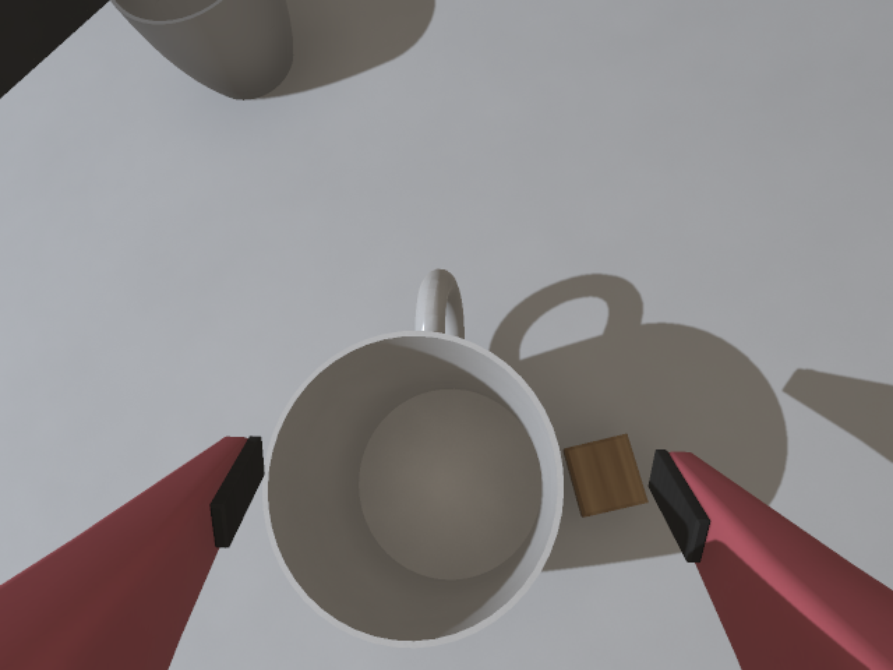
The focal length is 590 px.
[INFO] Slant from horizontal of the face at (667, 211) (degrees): 0°
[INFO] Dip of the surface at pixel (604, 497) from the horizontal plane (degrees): 0°
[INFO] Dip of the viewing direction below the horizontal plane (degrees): 74°
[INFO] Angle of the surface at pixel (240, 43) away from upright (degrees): 5°
